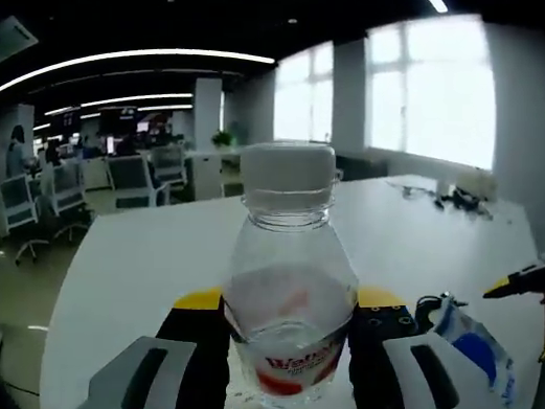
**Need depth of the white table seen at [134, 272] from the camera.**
420 mm.

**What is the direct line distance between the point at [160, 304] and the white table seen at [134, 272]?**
139 mm.

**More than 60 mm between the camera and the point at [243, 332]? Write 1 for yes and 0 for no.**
1

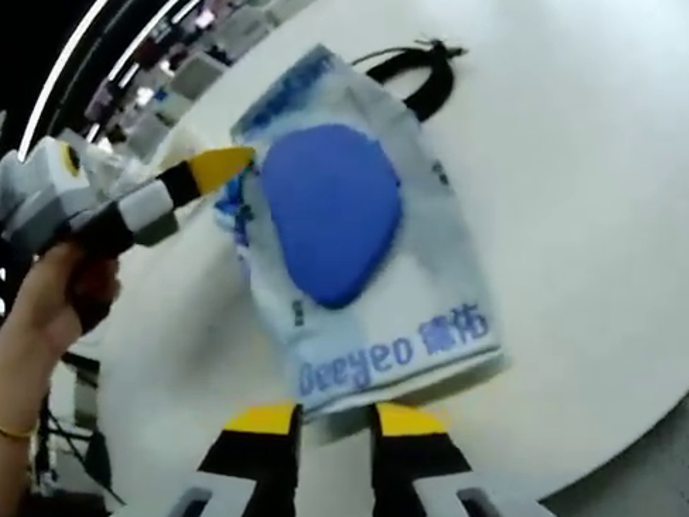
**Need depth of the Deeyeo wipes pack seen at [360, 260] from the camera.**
139 mm.

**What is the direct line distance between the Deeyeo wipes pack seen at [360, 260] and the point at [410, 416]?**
72 mm.

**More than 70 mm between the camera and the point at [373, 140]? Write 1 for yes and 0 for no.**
1

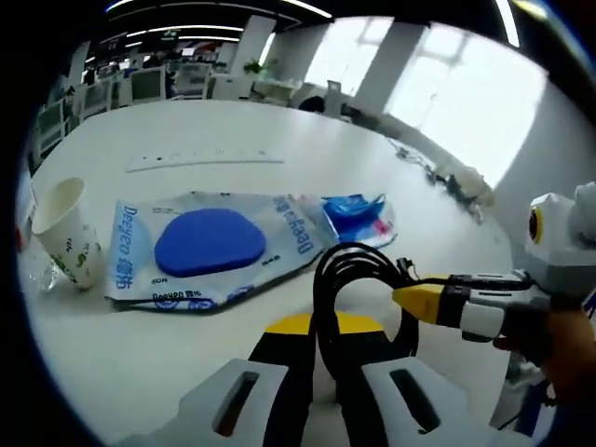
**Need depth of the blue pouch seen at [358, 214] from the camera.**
264 mm.

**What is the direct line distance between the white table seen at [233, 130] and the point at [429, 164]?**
1245 mm.

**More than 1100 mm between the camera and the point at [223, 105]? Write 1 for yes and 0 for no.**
0

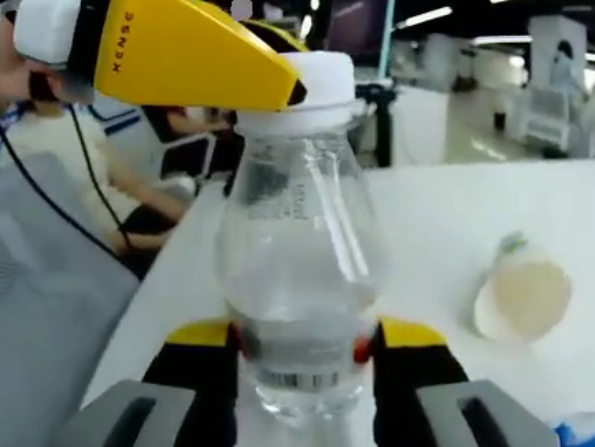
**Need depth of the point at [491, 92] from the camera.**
3534 mm.

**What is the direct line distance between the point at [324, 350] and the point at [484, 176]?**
474 mm.

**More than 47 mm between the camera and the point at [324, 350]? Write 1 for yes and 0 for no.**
1

